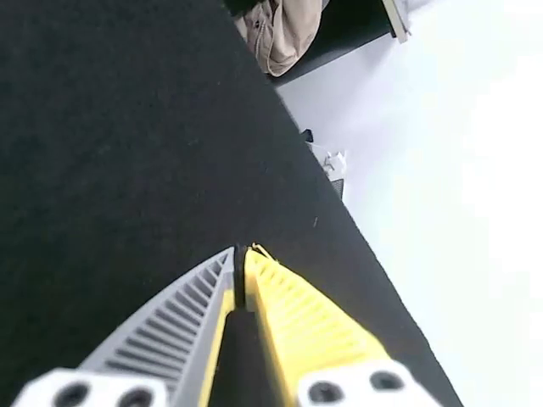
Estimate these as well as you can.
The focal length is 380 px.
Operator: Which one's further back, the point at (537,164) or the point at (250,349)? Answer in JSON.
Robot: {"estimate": "point at (537,164)"}
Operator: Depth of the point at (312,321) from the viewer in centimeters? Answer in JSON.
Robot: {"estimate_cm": 9.3}
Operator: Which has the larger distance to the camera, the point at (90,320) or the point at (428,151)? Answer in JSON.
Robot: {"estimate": "point at (428,151)"}
